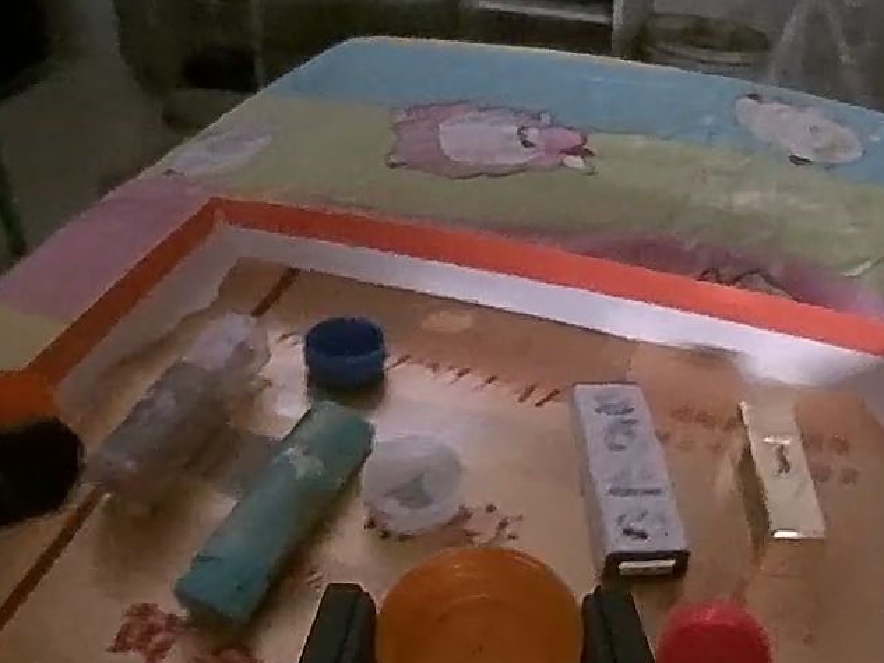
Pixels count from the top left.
To slide the white cap @ (x=414, y=486) away from the red cap @ (x=714, y=646), which way should I push it, right or left, from the camera's view? left
Project the centers of the teal tube and the red cap @ (x=714, y=646) onto the image's horizontal axis. Which end of the resulting interval, left or right, comes from the red cap @ (x=714, y=646)? right
If the white cap @ (x=414, y=486) is tapped gently on its left side as the camera sees it, so it shifts a bit, are the teal tube and the white cap @ (x=414, y=486) closer together or further apart afterwards? further apart
